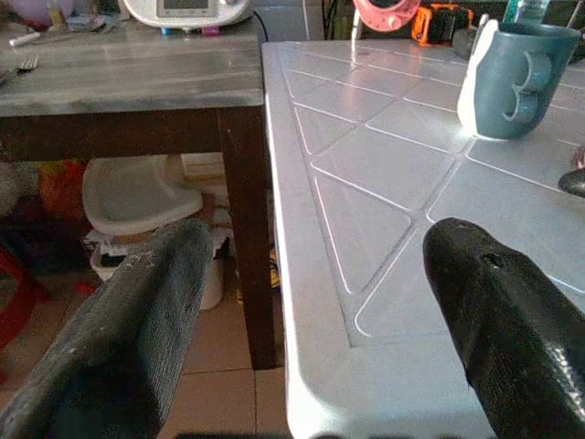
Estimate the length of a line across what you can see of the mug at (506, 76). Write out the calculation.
Physical size ≈ 7.4 cm
Endpoints: (468, 65), (554, 90)
Apparent size = √((554 − 468)² + (90 − 65)²) = 90 px
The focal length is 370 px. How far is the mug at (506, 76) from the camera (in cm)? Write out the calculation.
Distance from the camera = focal length × physical size / apparent size = 370 × 7.4 / 90 = 30.4 cm
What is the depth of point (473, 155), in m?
0.328
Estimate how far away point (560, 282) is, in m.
0.203
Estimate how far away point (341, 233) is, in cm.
23.9
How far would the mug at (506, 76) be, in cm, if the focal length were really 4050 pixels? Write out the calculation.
Distance from the camera = focal length × physical size / apparent size = 4050 × 7.4 / 90 = 333.0 cm
